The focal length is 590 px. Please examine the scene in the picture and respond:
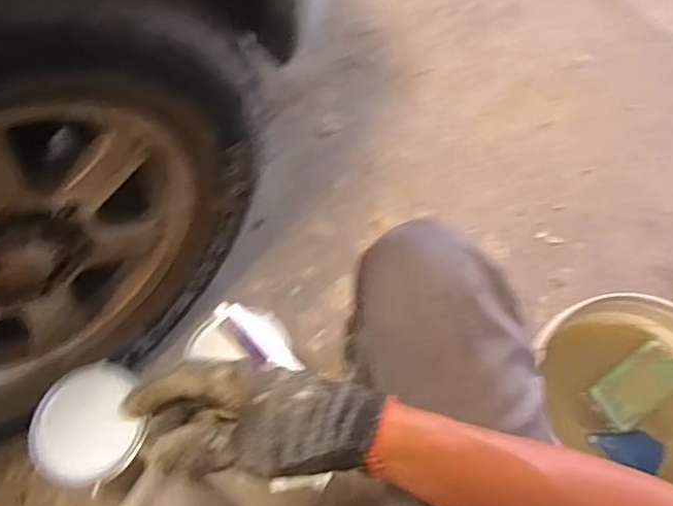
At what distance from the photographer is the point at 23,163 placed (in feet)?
1.899

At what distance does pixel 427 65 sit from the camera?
4.001ft

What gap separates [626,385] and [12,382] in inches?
30.56

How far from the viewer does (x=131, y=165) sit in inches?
26.11

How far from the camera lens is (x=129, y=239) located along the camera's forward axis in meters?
0.757

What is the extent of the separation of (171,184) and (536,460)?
54.8 cm

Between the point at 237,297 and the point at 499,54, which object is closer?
the point at 237,297

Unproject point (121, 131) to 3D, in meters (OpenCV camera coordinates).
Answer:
(-0.224, -0.126, 0.619)

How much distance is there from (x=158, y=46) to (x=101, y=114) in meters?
0.095

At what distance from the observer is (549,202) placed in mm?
1091

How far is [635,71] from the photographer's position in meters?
1.185

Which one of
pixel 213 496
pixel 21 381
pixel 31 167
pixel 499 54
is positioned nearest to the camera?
pixel 213 496

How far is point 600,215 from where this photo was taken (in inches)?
42.07

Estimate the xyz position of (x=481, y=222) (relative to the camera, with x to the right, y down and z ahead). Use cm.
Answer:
(26.3, -5.6, 106.6)

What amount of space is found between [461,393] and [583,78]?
0.961m

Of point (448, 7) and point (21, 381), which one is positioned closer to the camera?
point (21, 381)

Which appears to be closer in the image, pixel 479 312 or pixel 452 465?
pixel 452 465

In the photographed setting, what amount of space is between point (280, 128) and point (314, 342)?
41.8 cm

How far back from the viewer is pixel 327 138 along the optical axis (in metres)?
1.108

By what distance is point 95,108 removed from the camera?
1.904 ft

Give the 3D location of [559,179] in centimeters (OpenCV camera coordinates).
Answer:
(42.0, -13.8, 111.1)

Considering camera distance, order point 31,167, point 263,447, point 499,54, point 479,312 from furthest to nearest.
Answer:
1. point 499,54
2. point 31,167
3. point 479,312
4. point 263,447

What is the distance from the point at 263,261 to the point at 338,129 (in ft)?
0.985
